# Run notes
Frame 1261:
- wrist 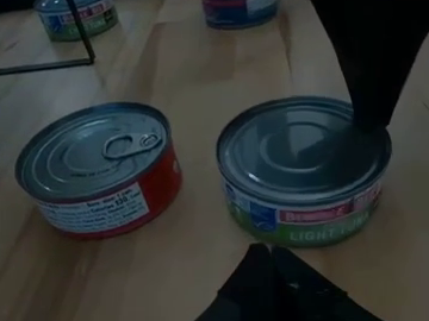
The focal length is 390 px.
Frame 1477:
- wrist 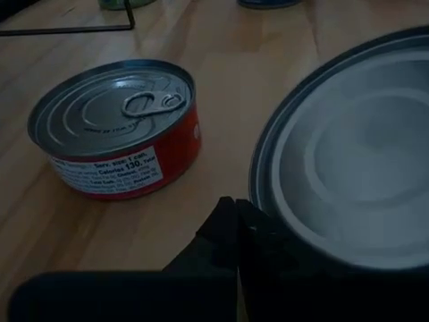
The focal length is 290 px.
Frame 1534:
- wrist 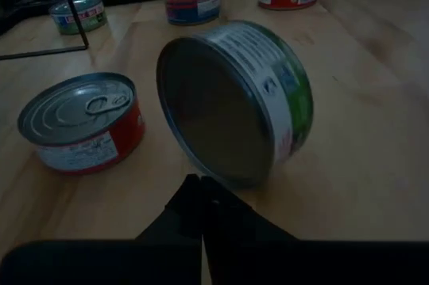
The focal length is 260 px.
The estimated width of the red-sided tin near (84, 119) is 7.1 centimeters.
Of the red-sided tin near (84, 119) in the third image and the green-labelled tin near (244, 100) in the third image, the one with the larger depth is the red-sided tin.
